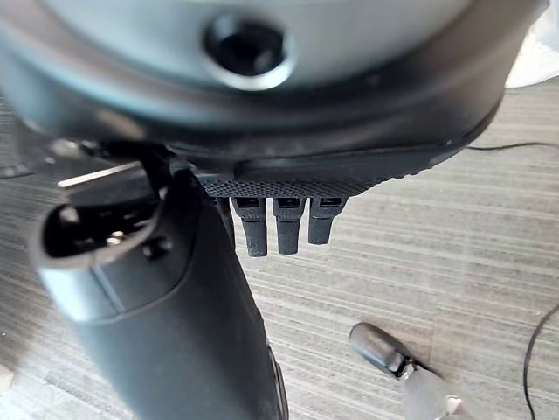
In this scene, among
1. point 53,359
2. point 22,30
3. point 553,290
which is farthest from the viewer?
point 53,359

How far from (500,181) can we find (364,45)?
749 mm

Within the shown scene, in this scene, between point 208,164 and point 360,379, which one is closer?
point 208,164

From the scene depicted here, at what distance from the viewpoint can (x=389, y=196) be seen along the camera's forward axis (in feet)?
2.141

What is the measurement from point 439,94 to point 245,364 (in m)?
0.080

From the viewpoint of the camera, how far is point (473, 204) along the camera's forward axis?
1.995 feet

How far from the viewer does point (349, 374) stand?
1.968 ft

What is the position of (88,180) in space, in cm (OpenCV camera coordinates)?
(-3.8, -0.8, 5.3)

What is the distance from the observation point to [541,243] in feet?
1.823

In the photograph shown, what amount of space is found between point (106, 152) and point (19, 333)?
1540mm

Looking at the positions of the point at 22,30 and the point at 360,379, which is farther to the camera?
the point at 360,379

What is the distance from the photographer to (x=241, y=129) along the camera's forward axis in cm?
5.6

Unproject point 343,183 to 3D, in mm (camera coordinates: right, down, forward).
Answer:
(21, -12, 86)

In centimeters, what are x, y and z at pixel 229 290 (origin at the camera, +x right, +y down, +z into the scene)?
(-1.3, 1.8, 6.9)

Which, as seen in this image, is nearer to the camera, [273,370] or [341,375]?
[273,370]

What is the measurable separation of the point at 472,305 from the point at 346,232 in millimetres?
305

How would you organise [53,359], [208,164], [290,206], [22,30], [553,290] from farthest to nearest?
[53,359] → [553,290] → [290,206] → [208,164] → [22,30]

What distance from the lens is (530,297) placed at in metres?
0.538

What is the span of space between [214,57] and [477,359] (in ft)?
2.373

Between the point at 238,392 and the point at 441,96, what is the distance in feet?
0.284

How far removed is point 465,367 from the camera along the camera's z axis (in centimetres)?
54.5

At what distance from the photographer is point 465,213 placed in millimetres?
608

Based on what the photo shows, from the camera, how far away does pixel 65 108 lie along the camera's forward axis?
0.160 ft
